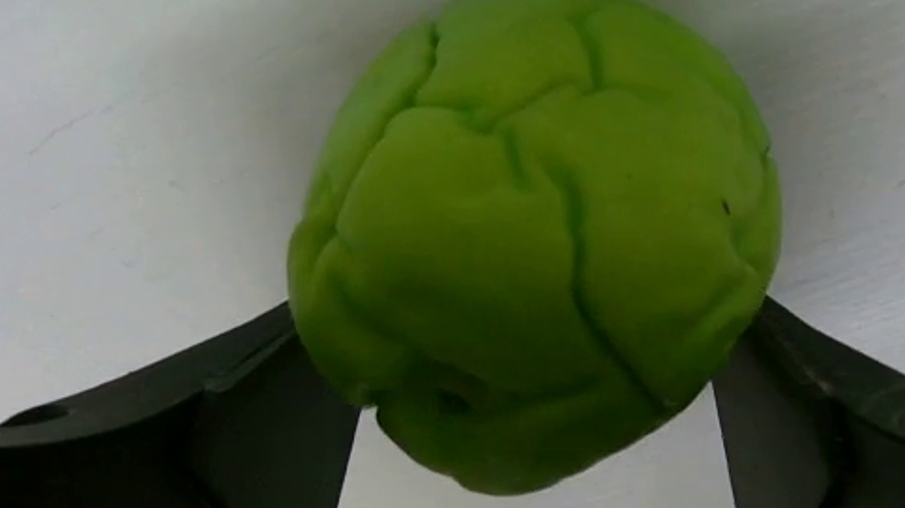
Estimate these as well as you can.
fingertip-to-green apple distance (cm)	6.7
